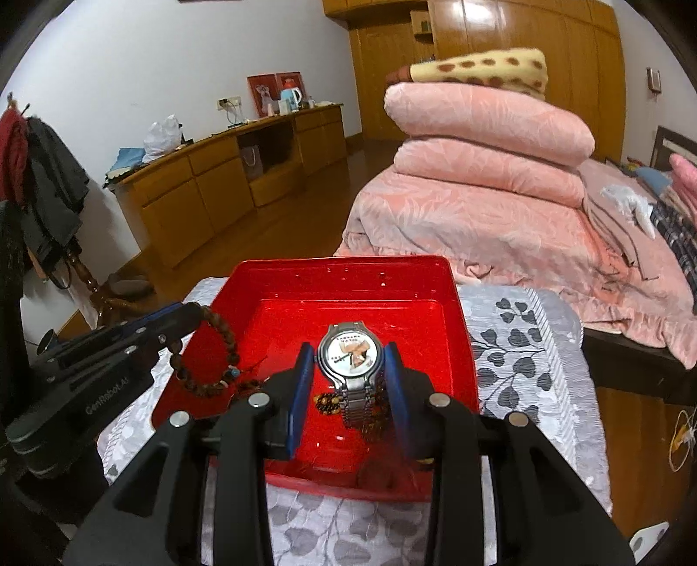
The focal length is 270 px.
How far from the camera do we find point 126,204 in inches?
44.65

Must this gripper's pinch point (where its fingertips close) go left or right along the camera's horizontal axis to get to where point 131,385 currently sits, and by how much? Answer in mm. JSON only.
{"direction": "left", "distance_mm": 86}

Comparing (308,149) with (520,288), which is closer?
(520,288)

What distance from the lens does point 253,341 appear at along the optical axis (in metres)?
0.304

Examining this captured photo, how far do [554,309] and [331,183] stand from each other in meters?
2.051

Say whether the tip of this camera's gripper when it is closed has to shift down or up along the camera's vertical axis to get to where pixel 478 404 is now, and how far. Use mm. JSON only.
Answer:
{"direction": "down", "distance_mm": 41}

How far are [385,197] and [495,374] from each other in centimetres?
57.6

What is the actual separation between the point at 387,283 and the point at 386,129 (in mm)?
3744

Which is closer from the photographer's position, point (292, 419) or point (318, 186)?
point (292, 419)

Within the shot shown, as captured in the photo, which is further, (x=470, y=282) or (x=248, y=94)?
(x=248, y=94)

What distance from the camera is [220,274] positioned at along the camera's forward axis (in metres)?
1.287

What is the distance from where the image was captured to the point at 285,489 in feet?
0.560

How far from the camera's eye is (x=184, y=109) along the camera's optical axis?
137.3cm

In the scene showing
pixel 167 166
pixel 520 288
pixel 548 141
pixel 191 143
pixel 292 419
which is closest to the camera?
pixel 292 419

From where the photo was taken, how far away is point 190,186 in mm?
1279

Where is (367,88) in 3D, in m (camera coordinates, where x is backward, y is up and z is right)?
(-3.002, 2.770, 0.247)

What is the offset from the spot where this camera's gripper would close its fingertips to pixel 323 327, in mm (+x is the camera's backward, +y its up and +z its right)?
(-179, -12, -32)

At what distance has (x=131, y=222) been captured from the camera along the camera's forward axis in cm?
123.8

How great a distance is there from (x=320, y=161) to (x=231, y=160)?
3.262 ft

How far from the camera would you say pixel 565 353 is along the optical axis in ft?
0.729

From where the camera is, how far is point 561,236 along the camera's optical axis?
50.1cm

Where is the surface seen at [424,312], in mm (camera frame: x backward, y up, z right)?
(-305, -31, 87)

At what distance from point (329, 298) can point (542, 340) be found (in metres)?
0.265

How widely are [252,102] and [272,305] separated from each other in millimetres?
2395

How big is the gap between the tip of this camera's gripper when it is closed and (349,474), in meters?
0.126

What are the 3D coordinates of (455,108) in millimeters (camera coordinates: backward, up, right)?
(-574, 485, 289)

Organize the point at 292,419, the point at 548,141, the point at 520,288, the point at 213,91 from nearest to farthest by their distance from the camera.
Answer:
the point at 292,419 → the point at 520,288 → the point at 548,141 → the point at 213,91
